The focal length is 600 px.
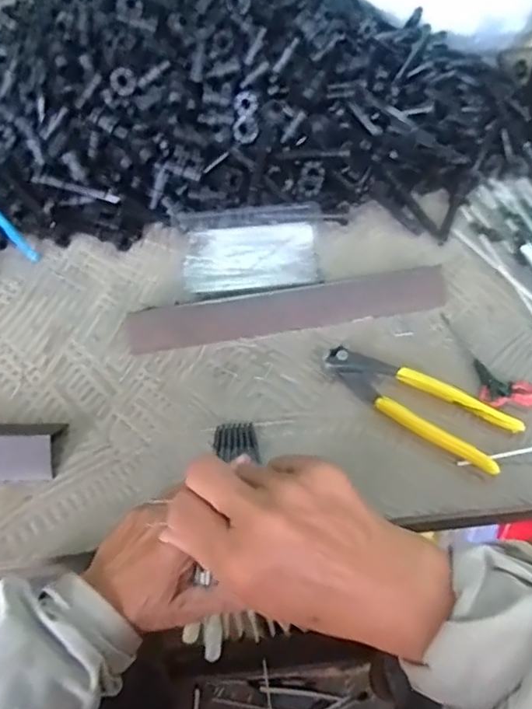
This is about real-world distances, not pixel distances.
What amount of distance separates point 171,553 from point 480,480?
23.2 centimetres

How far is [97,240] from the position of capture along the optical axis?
63.8 centimetres

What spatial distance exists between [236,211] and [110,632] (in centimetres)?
41.1

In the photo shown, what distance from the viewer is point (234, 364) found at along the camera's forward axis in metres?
0.526

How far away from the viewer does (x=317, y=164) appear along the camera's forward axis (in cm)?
62.8

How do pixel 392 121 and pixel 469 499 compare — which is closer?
pixel 469 499

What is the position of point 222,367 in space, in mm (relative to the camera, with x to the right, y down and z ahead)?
(-37, 12, 526)

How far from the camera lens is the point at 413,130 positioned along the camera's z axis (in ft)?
2.147

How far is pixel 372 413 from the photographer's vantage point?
0.481 m

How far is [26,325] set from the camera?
0.574 m

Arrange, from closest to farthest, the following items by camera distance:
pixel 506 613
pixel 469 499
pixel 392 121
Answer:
pixel 506 613 → pixel 469 499 → pixel 392 121

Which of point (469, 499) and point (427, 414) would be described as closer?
point (469, 499)

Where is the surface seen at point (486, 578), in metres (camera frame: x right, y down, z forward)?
(0.101, 0.103, 0.265)

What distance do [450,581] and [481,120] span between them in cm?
57.8

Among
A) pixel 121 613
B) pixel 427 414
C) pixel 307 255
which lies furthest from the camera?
pixel 307 255

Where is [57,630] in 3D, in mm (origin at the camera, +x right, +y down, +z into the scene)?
(-122, 162, 352)

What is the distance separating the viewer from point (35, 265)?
24.70 inches

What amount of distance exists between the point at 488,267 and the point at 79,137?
439 mm

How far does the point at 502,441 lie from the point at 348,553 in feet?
0.837

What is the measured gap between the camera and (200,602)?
0.376 metres

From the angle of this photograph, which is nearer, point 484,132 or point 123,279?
point 123,279

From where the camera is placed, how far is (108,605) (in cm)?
36.9

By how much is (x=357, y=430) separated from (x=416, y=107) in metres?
0.389
